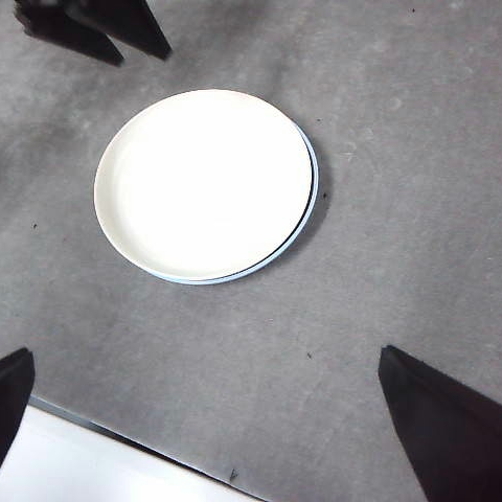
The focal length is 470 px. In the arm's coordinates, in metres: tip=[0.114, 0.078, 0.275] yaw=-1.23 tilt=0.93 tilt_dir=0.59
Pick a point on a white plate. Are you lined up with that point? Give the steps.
White plate: pixel (203, 180)
Where the gripper would land, going straight down: (316, 463)
Gap right in the image: about -0.080 m
Gap up in the image: about 0.252 m
Image right, in the arm's axes = (cos(yaw), sin(yaw)) = (cos(-1.23), sin(-1.23)) = (0.334, -0.942)
Image up, in the arm's axes = (-sin(yaw), cos(yaw)) = (0.942, 0.334)
Move = gap right * image right + gap up * image up = -0.080 * (0.334, -0.942) + 0.252 * (0.942, 0.334) = (0.211, 0.160) m
Target = tip + move = (0.114, 0.078) + (0.211, 0.160) = (0.325, 0.238) m
Length of the move = sqrt(0.211^2 + 0.160^2) = 0.265 m
Lined up (within 0.02 m)? 0.265 >= 0.02, so no
